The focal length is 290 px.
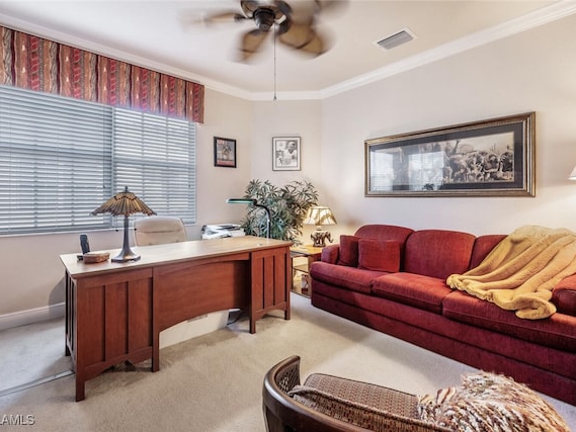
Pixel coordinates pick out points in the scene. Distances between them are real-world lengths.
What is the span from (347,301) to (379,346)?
57 centimetres

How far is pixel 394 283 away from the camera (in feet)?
8.43

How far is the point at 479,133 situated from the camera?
2.93 metres

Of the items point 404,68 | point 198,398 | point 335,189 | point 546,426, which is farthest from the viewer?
point 335,189

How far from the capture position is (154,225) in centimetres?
301

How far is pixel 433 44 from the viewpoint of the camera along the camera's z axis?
3.07 metres

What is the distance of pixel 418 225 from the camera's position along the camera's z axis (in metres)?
3.43

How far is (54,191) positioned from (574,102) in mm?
4872

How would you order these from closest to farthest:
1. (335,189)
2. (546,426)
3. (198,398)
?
(546,426)
(198,398)
(335,189)

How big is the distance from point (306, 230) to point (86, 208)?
288cm

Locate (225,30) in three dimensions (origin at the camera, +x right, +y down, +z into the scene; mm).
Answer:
(-598, -1766, 2782)

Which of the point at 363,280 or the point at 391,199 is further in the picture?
the point at 391,199

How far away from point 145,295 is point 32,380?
0.90 metres

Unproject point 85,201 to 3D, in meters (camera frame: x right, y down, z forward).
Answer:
(-2.22, -0.16, 3.21)

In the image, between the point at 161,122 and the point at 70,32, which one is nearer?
the point at 70,32

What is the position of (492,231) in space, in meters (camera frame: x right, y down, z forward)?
(2.02, 0.15, 2.88)

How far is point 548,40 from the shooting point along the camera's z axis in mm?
2527

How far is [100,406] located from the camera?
1716 millimetres

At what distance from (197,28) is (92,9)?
2.85 feet

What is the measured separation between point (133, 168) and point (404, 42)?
3.37 meters

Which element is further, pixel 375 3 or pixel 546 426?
pixel 375 3

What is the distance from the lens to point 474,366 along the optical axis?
2.11m

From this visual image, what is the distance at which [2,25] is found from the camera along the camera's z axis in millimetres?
2624
